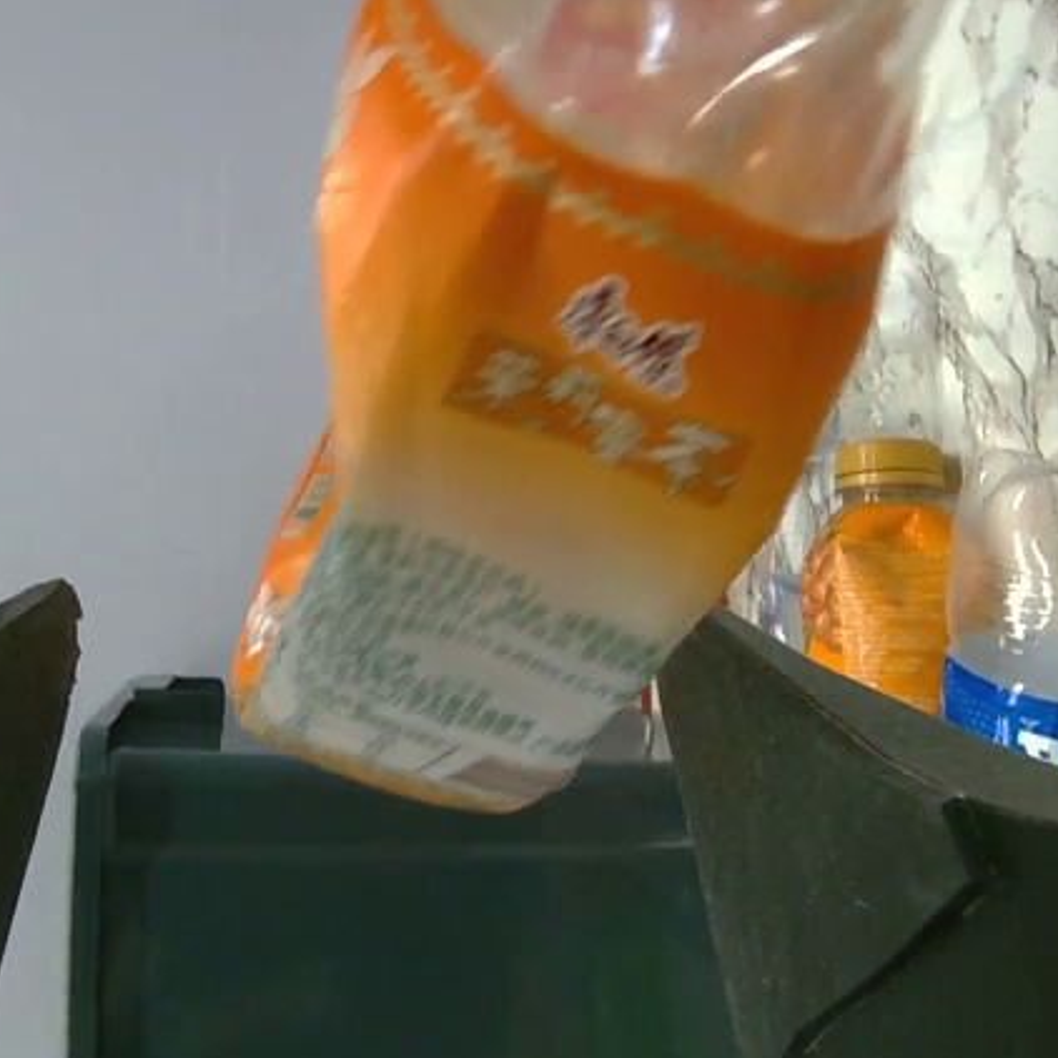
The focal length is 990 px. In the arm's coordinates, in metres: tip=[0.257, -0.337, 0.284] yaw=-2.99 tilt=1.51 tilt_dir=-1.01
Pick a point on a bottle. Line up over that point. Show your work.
Bottle: pixel (628, 111)
Going straight down, the gripper lands: right of the image
Offset right in the image ≈ 0.088 m (measured in the arm's xy plane; from this camera angle, the point appears left of the landing spot)
Offset up in the image ≈ 0.023 m
Image right, in the arm's axes = (cos(yaw), sin(yaw)) = (cos(-2.99), sin(-2.99)) = (-0.989, -0.151)
Image up, in the arm's axes = (-sin(yaw), cos(yaw)) = (0.151, -0.989)
Move = offset right × image right + offset up × image up = 0.088 × (-0.989, -0.151) + 0.023 × (0.151, -0.989) = (-0.084, -0.036) m
New position = tip + move = (0.257, -0.337) + (-0.084, -0.036) = (0.173, -0.373) m
Length of the move = √((-0.084)² + (-0.036)²) = 0.091 m
Lined up already (within 0.02 m)? 0.091 ≥ 0.02, so no
